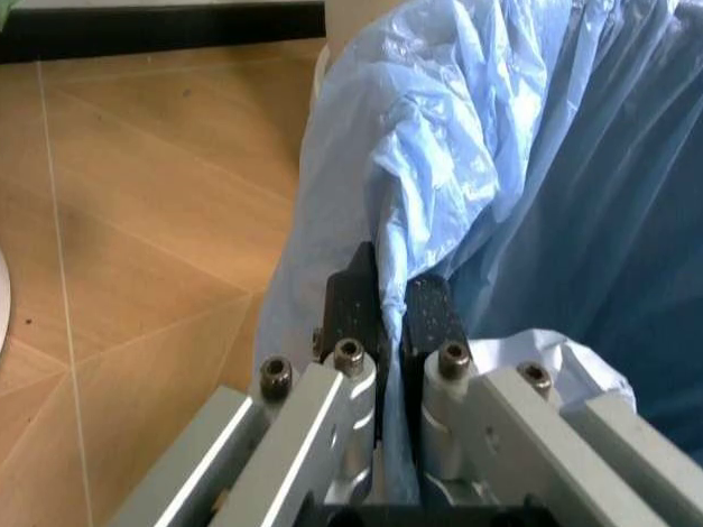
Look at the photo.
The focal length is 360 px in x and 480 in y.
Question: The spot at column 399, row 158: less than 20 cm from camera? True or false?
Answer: True

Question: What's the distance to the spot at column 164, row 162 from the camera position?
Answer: Along the camera's viewing axis, the spot at column 164, row 162 is 55 cm out.

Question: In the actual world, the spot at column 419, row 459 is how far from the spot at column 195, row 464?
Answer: The straight-line distance between the spot at column 419, row 459 and the spot at column 195, row 464 is 6 cm.

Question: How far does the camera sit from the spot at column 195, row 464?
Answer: From the look of it, the spot at column 195, row 464 is 7 cm from the camera.

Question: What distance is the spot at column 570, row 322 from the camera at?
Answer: The range from the camera to the spot at column 570, row 322 is 24 cm.

